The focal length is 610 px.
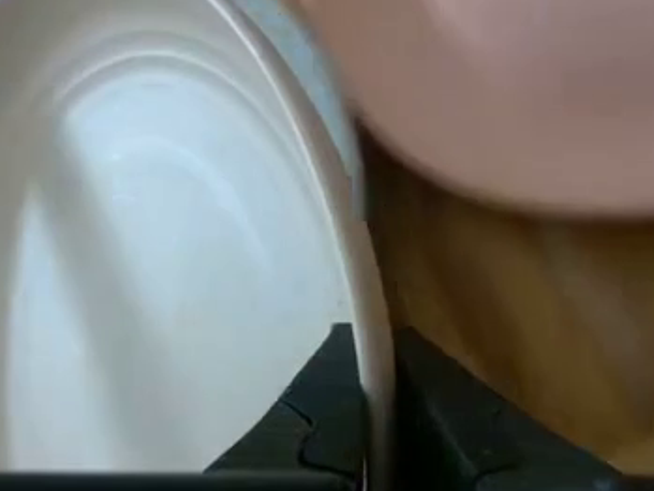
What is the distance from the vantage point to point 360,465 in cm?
6.1

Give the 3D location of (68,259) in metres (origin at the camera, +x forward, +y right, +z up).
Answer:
(0.182, -0.078, -0.004)

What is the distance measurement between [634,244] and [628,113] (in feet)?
0.107

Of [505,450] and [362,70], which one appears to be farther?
[362,70]

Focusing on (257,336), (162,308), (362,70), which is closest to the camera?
(257,336)

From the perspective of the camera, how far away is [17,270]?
0.637 ft

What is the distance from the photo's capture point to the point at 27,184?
0.617 ft

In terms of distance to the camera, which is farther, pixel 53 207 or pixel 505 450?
pixel 53 207

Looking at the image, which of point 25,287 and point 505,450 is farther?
point 25,287

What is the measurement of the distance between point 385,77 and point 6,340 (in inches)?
5.73

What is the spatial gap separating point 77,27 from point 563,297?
0.471 ft

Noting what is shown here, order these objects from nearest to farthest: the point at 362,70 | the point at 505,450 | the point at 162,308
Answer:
the point at 505,450, the point at 162,308, the point at 362,70

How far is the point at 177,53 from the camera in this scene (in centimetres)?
14.4

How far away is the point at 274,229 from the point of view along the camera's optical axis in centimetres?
13.2

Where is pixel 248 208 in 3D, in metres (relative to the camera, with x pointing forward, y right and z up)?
(0.138, -0.018, 0.008)

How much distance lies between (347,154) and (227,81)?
0.046 meters

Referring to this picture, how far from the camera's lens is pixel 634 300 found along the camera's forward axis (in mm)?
150

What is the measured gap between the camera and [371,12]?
0.192m

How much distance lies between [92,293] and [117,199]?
0.097 feet

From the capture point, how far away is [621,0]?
0.514 feet

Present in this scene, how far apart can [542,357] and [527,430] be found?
0.327 ft

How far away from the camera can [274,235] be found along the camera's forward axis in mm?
132

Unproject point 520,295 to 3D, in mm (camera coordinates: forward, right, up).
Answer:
(166, 53, -14)
